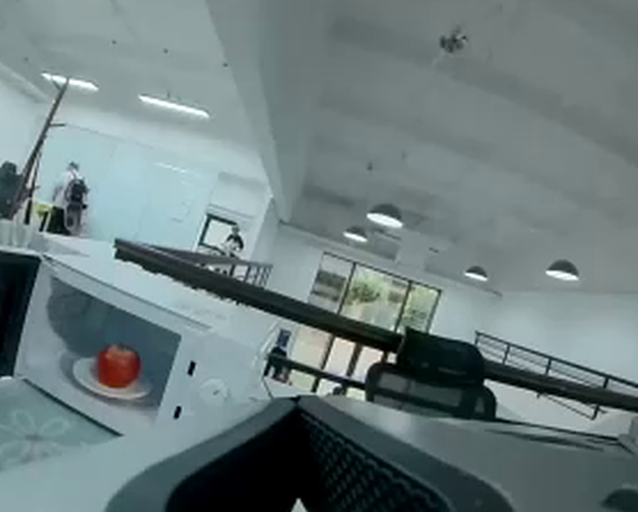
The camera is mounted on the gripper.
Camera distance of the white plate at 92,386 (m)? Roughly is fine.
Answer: Roughly 0.5 meters.
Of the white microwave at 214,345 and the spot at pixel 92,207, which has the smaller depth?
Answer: The white microwave at 214,345, it seems.
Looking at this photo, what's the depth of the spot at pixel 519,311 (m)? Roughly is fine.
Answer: Approximately 6.2 meters.
